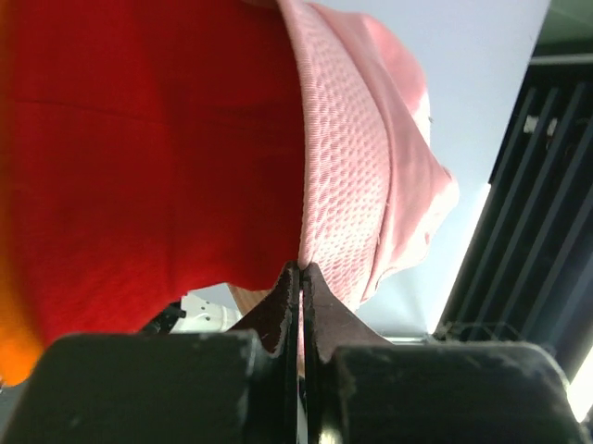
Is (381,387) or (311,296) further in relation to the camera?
(311,296)

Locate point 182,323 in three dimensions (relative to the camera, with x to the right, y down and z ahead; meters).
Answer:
(-0.176, 0.150, 0.537)

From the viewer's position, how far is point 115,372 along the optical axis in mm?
32

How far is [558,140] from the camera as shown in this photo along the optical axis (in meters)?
2.29

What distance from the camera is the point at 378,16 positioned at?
0.80 meters

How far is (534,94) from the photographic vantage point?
8.148ft

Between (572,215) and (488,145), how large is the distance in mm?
1625

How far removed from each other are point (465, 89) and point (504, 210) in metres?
1.97

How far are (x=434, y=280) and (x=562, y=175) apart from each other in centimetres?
174.9

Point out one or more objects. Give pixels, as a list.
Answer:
- red hat [139,139]
- pink brim [356,157]

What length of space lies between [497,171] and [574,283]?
37.00 inches

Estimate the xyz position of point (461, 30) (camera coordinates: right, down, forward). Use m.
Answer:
(0.390, -0.466, 0.869)

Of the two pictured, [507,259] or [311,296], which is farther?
[507,259]

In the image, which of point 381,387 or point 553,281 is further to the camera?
point 553,281

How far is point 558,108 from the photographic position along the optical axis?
2315mm

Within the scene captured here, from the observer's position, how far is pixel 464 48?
88.5 cm

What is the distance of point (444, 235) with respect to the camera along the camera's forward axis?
104.6cm

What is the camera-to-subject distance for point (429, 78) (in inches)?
34.78
